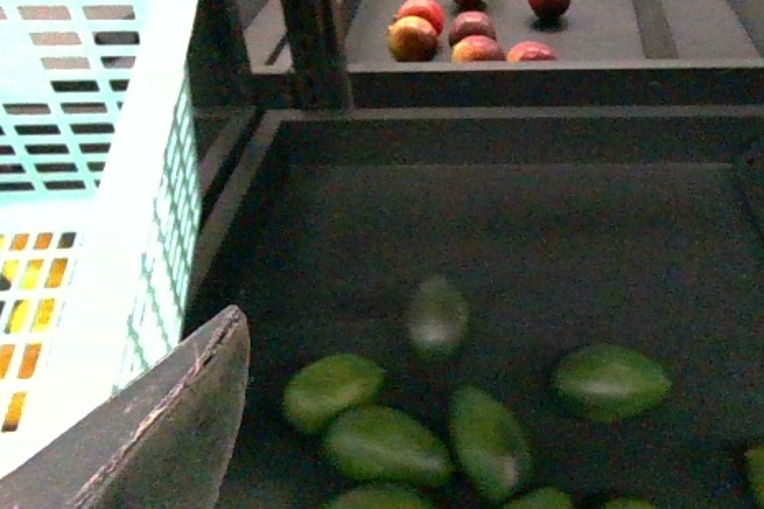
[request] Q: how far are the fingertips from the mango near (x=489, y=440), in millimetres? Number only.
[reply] 385
